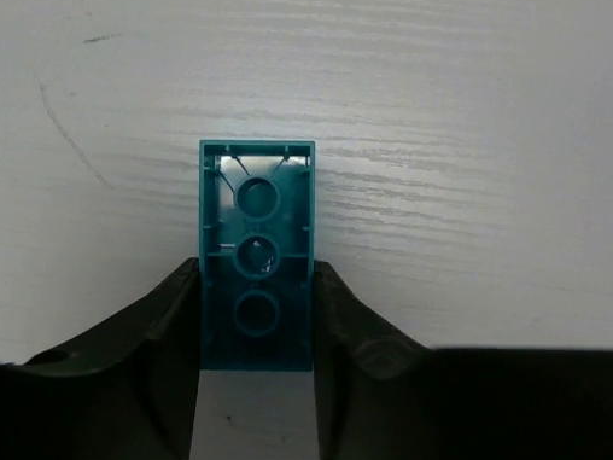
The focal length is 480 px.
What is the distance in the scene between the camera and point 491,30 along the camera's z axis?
6.06 inches

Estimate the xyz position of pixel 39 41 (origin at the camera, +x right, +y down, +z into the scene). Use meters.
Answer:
(-0.088, -0.062, 0.148)

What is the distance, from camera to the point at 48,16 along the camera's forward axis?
0.148 metres

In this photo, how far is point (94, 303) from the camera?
153 millimetres

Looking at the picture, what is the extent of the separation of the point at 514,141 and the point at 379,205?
0.158 ft

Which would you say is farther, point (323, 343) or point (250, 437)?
point (250, 437)

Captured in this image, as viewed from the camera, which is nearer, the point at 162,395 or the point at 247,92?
the point at 162,395

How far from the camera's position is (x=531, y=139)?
0.156 m

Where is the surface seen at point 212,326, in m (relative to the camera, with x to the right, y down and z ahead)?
(-0.027, 0.028, 0.135)

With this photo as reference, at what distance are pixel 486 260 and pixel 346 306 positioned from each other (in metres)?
0.072

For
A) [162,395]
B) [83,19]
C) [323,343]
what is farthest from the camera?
[83,19]

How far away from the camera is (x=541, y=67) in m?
0.155

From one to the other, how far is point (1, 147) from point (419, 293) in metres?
0.146

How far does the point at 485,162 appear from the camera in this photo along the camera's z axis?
6.12 inches

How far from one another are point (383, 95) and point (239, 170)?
2.12 inches

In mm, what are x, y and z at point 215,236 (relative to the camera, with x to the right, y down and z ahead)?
(-27, 2, 137)

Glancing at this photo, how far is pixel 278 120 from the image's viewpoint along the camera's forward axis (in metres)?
0.152

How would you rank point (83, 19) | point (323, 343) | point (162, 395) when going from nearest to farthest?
point (162, 395), point (323, 343), point (83, 19)

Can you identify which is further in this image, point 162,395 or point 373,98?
point 373,98

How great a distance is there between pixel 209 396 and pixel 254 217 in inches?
2.55

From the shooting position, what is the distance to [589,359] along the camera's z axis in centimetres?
3.7

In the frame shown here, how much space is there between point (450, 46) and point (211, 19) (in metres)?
0.078

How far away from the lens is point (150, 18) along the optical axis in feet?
0.489
